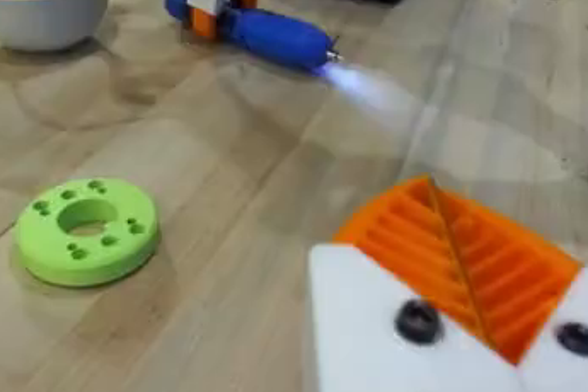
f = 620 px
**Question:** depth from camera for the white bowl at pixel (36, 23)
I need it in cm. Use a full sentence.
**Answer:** The white bowl at pixel (36, 23) sits 57.6 centimetres from the camera.

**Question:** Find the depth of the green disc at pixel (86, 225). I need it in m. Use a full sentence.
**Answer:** Seen from the camera, the green disc at pixel (86, 225) lies at a depth of 0.417 metres.

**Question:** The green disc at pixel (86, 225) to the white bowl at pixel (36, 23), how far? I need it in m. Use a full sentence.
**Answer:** The green disc at pixel (86, 225) and the white bowl at pixel (36, 23) sit about 0.255 metres from each other.

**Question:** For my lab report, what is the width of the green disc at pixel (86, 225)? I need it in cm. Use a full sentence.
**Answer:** The real-world width of the green disc at pixel (86, 225) is close to 8.7 centimetres.

